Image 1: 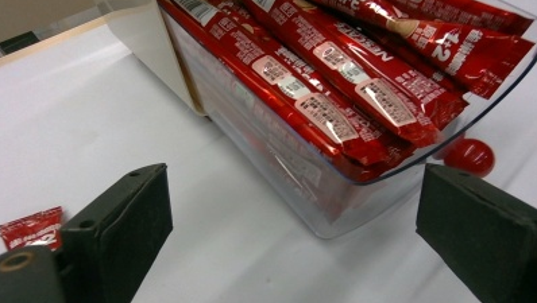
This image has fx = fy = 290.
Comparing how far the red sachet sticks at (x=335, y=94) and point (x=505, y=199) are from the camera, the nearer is point (x=505, y=199).
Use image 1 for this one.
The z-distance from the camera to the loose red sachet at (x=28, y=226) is 5.8in.
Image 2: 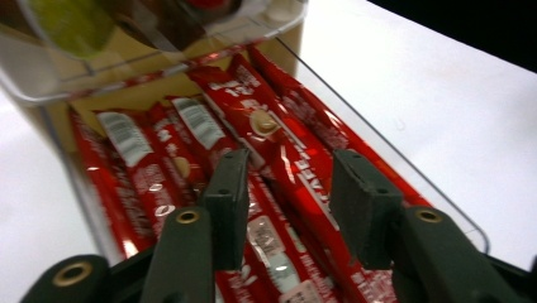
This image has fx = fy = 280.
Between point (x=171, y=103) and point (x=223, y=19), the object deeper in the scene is point (x=171, y=103).
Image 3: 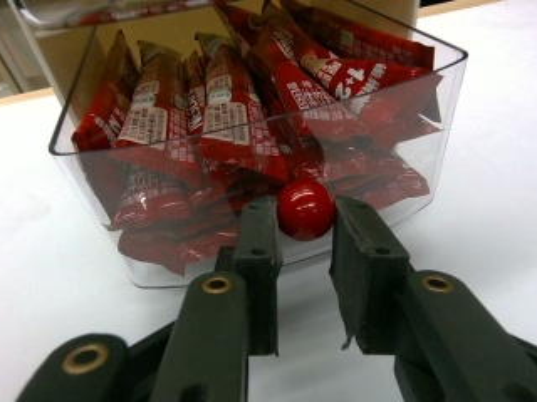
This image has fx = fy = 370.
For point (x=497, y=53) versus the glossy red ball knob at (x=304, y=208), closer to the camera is the glossy red ball knob at (x=304, y=208).
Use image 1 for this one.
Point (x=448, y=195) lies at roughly 3.1in from the camera.
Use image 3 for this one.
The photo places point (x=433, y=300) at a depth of 2.5in.
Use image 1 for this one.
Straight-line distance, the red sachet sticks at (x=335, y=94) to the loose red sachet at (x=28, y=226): 6.5in.
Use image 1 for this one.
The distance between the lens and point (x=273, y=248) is 5.5in.
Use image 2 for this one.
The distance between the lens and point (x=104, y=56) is 4.1in.
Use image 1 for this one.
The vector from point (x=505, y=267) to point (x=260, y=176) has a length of 4.7in.
